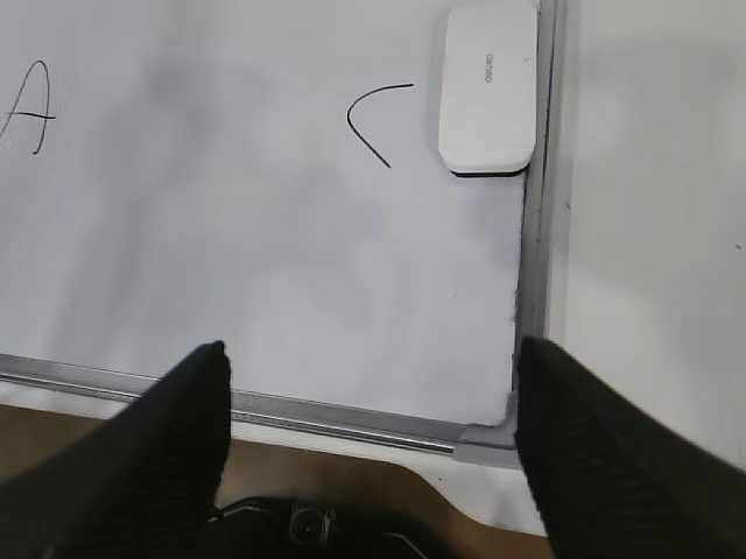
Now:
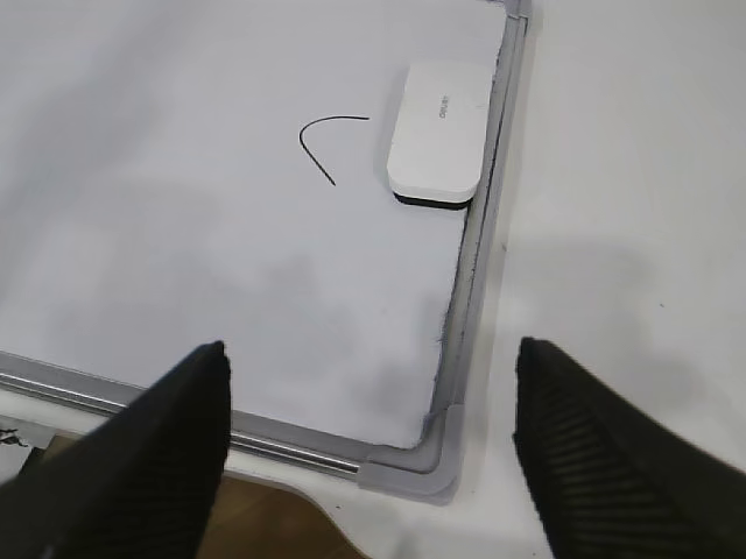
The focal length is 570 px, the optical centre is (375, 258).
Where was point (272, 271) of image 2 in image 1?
[346, 268]
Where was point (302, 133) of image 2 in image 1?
[349, 113]
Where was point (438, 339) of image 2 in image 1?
[511, 317]
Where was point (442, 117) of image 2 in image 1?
[488, 80]
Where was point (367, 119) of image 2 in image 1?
[412, 85]
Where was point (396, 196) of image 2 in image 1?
[452, 172]
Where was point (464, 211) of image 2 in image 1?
[522, 177]
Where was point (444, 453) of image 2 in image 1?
hidden
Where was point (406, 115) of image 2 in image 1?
[450, 84]
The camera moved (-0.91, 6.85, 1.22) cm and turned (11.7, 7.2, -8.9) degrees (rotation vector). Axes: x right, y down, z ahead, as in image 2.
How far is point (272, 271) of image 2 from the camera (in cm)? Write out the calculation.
In image 1: (346, 268)
Lens distortion: small
Corrected for the turn = (346, 268) rotated by (-11.7, -7.2, 8.9) degrees = (261, 377)
Parallax in y = 377 - 271 = 106 px
Pixels from centre = 377 - 258 = 119 px
Depth = (focal length · move down - pixels from centre · move ahead) / parallax = (570 · 6.85 - 119 · 1.22) / 106 = (3904.5 - 145.18) / 106 = 3759.32 / 106 = 35.5 cm
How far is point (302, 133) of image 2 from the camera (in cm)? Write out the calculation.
In image 1: (349, 113)
Lens distortion: small
Corrected for the turn = (349, 113) rotated by (-11.7, -7.2, 8.9) degrees = (292, 223)
Parallax in y = 223 - 133 = 90 px
Pixels from centre = 223 - 258 = -35 px
Depth = (focal length · move down - pixels from centre · move ahead) / parallax = (570 · 6.85 - (-35) · 1.22) / 90 = (3904.5 - (-42.7)) / 90 = 3947.2 / 90 = 43.9 cm
